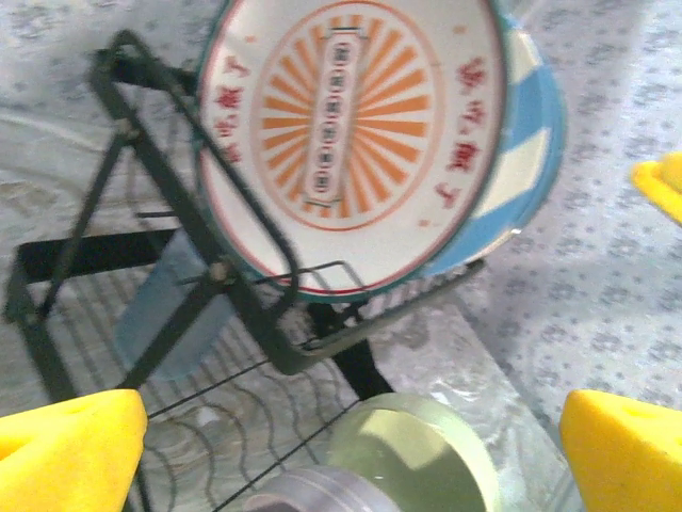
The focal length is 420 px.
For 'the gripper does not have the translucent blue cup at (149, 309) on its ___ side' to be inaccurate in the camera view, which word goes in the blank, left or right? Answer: Left
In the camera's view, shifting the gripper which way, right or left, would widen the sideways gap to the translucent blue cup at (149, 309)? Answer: Right
